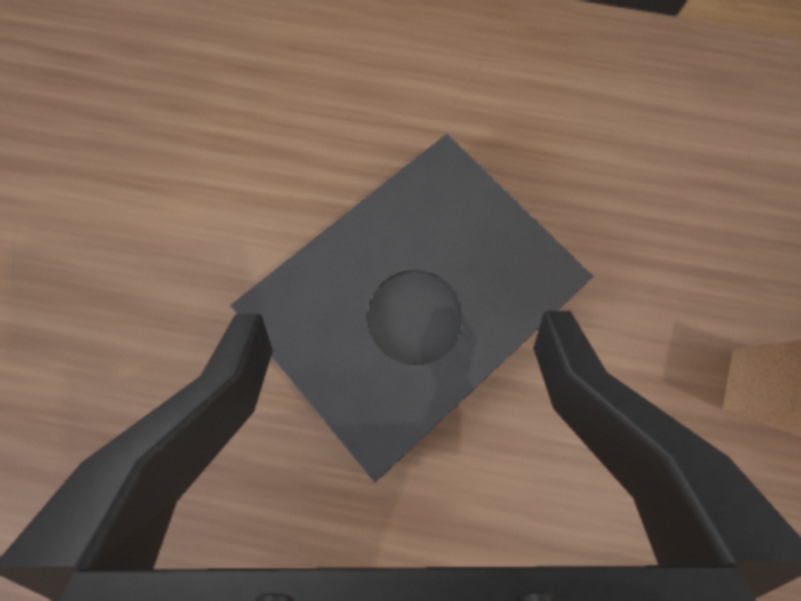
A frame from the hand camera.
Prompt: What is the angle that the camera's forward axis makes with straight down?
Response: 13°.

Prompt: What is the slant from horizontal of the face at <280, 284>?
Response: 0°.

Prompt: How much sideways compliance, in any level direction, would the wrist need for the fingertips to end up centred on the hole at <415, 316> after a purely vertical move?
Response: 1.3 centimetres.

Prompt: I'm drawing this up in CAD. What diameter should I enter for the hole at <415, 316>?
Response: 3.4 centimetres.

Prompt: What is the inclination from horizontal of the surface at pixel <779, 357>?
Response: 90°.

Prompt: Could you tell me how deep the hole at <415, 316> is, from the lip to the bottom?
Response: 0.3 centimetres.

